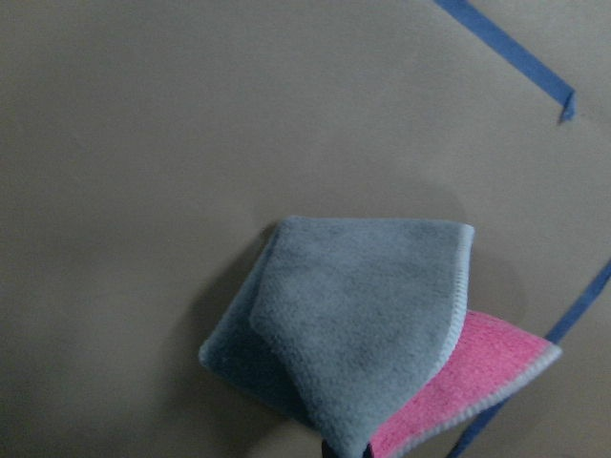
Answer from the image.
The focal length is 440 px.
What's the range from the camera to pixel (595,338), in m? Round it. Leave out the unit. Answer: 0.27
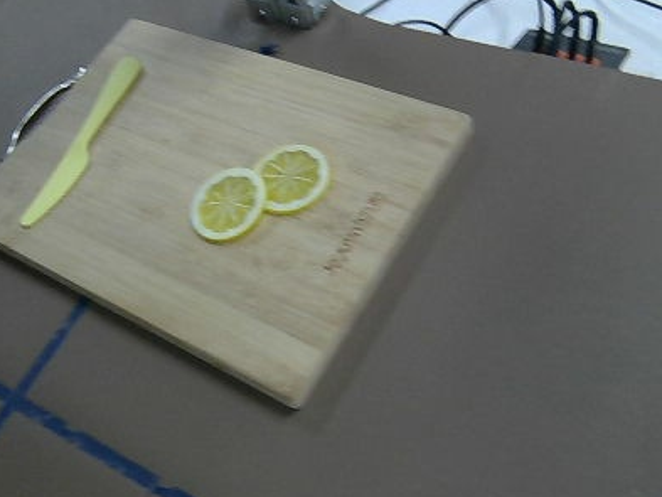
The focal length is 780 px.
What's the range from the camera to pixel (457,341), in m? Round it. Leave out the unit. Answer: 0.47
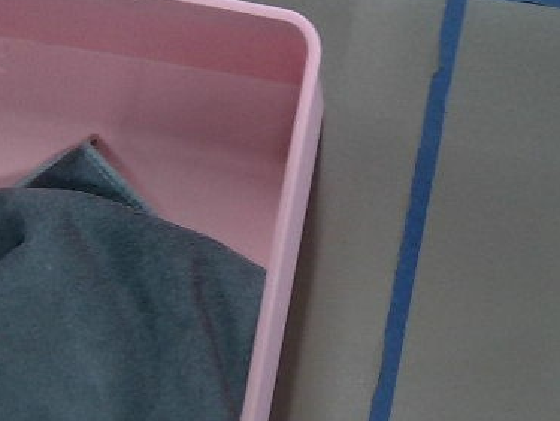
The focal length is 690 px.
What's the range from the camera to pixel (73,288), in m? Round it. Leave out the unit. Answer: 0.33
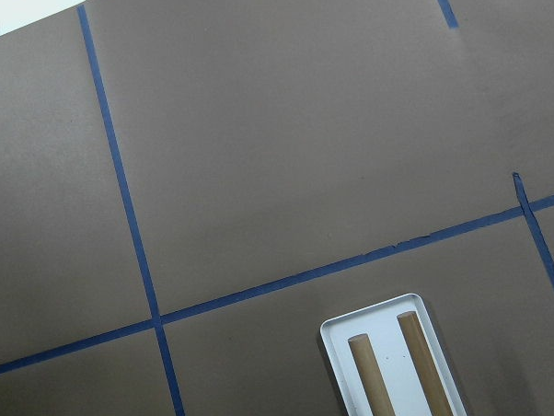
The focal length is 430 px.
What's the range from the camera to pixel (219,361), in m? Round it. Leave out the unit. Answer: 0.45
